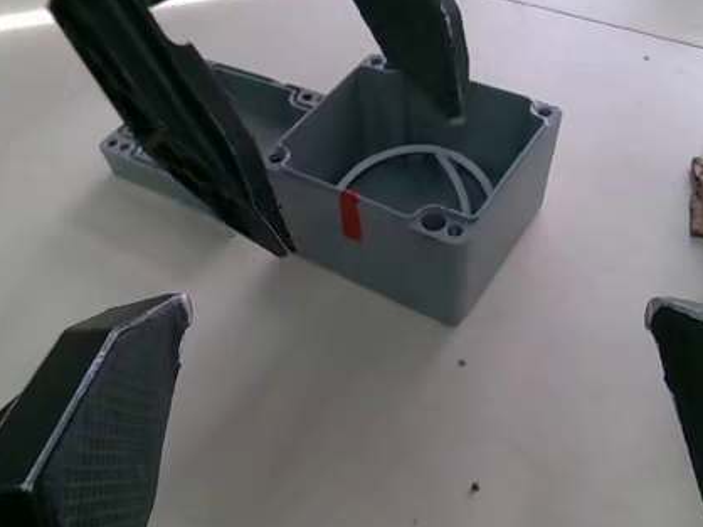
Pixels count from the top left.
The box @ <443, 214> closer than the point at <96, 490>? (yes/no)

no

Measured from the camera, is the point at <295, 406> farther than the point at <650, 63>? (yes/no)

no

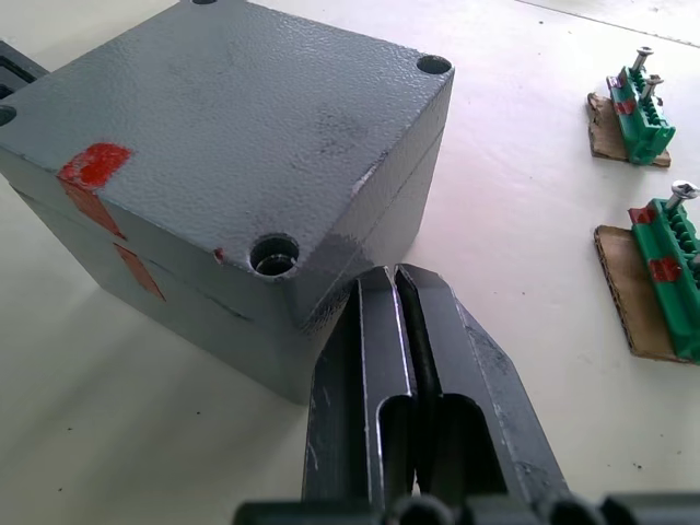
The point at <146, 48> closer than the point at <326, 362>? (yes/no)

no

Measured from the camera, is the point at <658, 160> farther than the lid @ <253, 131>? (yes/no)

yes

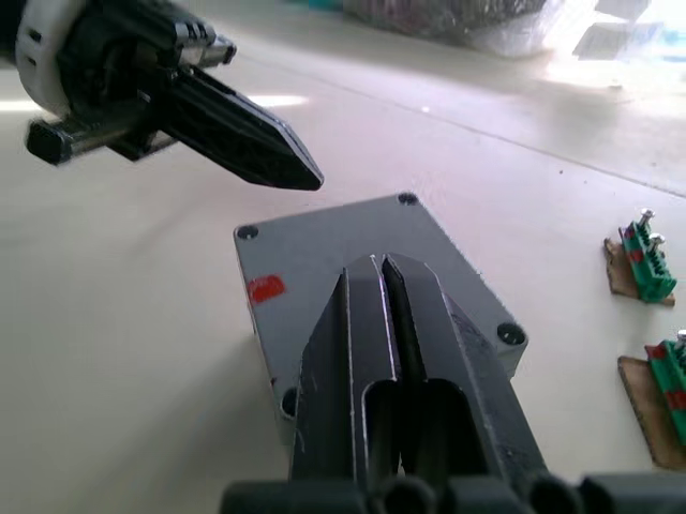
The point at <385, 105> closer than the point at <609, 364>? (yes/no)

no

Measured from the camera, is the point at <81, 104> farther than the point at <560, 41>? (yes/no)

no

